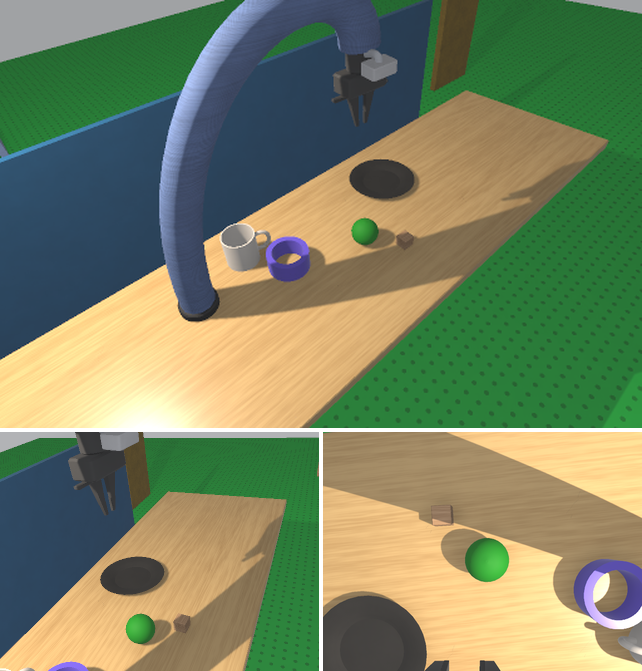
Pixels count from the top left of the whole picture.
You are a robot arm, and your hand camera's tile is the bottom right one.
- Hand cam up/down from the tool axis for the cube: up
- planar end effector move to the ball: right: 1.3 cm and up: 2.7 cm
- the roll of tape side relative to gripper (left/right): right
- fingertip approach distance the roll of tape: 29.6 cm
